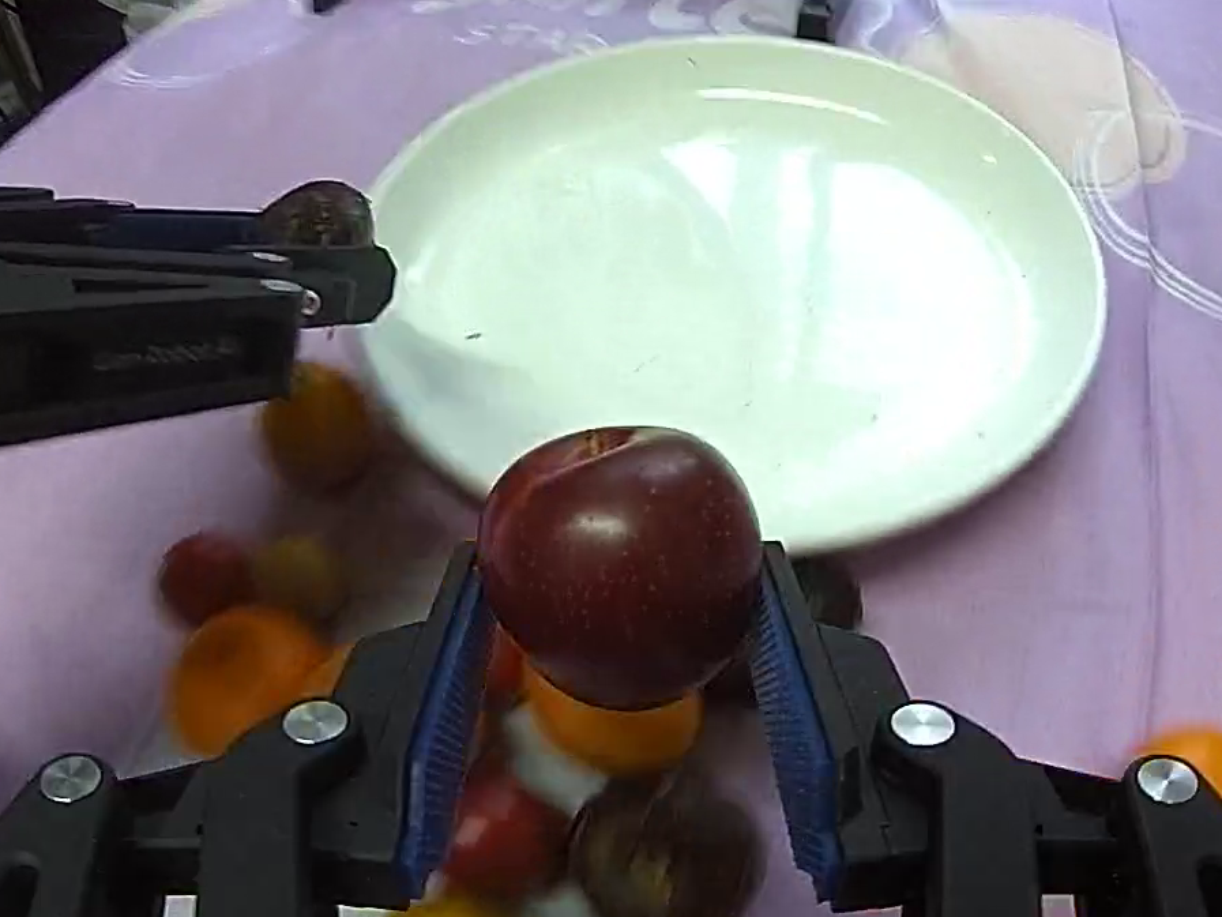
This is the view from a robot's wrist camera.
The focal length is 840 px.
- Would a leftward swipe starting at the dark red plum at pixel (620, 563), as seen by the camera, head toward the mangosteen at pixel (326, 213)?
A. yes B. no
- A
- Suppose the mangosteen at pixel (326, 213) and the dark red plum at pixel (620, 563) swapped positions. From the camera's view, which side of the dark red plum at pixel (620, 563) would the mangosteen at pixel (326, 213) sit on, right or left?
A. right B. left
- A
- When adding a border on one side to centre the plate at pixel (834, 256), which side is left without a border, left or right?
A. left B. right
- A
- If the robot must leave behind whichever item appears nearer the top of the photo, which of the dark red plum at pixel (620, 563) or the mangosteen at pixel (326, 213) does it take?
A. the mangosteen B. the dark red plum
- B
